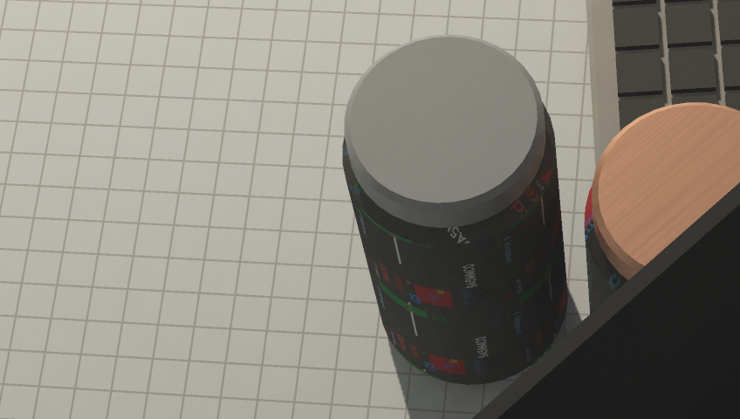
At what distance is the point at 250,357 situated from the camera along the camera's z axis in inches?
34.21

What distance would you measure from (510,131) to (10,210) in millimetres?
242

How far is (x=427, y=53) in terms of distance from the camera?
0.755 m

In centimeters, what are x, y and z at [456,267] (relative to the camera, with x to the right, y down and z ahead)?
(2.7, 1.8, 76.3)

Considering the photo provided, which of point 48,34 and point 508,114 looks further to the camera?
point 48,34

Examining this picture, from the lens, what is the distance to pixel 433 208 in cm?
73.3

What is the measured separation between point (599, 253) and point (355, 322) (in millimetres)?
142

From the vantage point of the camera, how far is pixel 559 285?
32.59 inches

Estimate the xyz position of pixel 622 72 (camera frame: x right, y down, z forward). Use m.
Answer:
(0.091, -0.049, 0.884)

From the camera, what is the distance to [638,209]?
73.8 cm

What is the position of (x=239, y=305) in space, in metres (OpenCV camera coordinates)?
(-0.047, 0.035, 0.878)

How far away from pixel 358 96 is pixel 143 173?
176 mm

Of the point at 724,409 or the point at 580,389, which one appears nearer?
the point at 580,389

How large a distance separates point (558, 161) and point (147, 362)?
0.543 feet

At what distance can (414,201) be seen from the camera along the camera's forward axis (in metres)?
0.734

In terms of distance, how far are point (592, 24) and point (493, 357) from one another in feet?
0.466

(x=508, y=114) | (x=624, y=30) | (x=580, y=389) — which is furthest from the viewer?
(x=624, y=30)

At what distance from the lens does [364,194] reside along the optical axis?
756mm

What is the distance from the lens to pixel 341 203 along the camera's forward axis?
2.926 feet

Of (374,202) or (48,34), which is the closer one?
(374,202)

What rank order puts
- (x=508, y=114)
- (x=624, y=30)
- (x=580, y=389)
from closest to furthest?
1. (x=580, y=389)
2. (x=508, y=114)
3. (x=624, y=30)

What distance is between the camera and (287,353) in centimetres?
86.8

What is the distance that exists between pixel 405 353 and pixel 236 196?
9.5cm
